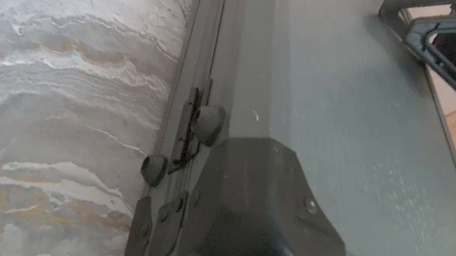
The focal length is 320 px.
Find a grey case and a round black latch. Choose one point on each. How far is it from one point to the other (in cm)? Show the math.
Grey case: pixel (306, 210), depth ≈ 10.9 cm
Round black latch: pixel (210, 114), depth ≈ 12.8 cm
Gap across the image ≈ 4.6 cm
Depth gap = 12.8 - 10.9 = 1.9 cm
Distance = sqrt(gap across the image^2 + depth gap^2) = sqrt(4.6^2 + 1.9^2) = 5.0 cm
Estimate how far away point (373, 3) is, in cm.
26.9
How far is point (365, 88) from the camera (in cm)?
18.6
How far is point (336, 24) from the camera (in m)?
0.199
